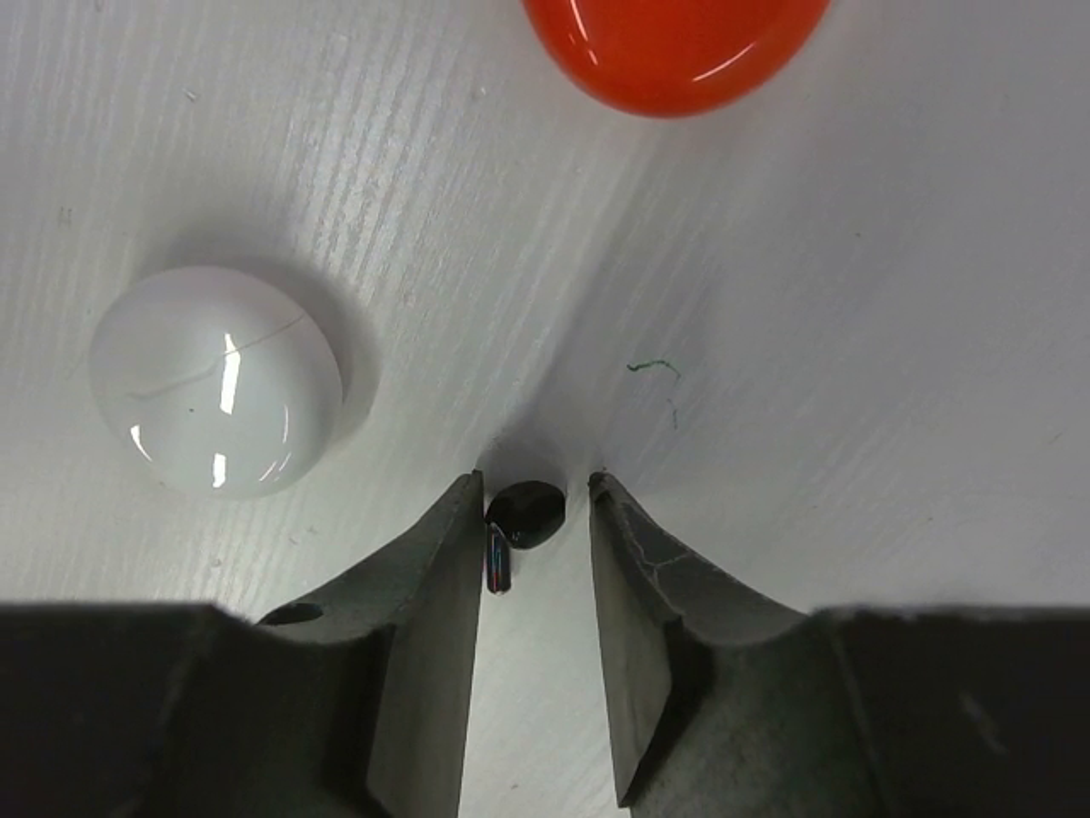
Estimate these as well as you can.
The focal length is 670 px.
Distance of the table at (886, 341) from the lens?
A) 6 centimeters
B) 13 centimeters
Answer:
B)
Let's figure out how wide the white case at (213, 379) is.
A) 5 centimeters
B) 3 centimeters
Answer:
A)
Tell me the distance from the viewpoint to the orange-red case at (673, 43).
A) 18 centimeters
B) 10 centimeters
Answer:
B)
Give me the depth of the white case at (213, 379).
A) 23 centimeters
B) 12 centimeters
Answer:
B)
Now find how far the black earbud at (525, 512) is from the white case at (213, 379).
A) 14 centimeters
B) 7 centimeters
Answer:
B)
